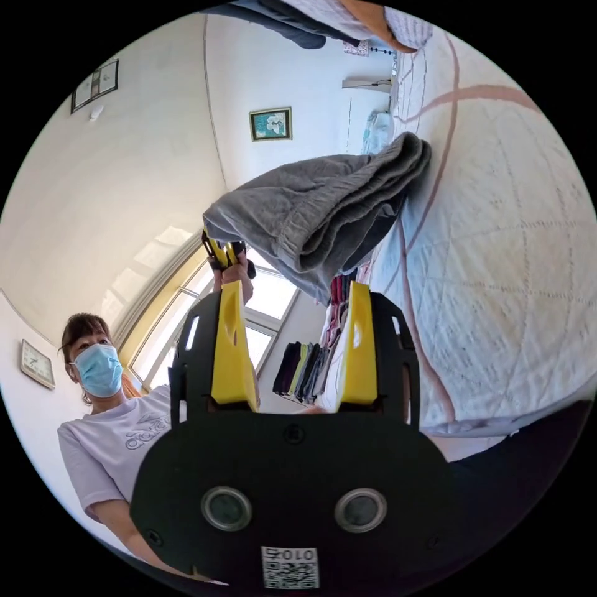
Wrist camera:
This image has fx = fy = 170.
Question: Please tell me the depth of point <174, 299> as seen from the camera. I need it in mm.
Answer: approx. 2295mm

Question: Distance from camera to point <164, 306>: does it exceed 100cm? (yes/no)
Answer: yes

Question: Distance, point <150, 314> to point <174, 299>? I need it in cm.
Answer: approx. 45.4cm

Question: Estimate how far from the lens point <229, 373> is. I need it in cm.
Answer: approx. 6.6cm

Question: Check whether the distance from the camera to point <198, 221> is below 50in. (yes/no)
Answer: no

